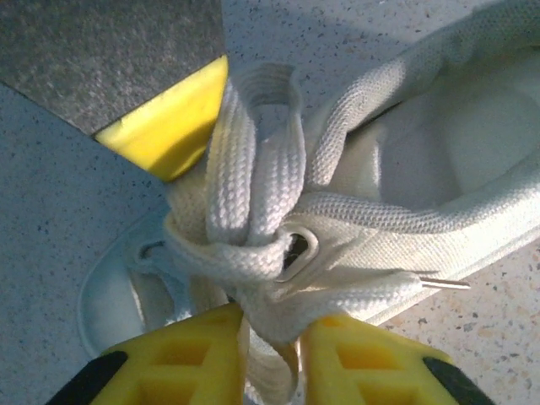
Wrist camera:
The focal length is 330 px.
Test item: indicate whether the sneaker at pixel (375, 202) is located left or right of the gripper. I'm going with right.
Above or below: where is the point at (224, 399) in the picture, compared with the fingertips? In the picture, the point at (224, 399) is below the fingertips.
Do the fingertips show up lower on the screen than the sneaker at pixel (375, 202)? Yes.
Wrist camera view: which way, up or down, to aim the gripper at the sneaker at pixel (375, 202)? Should be up.
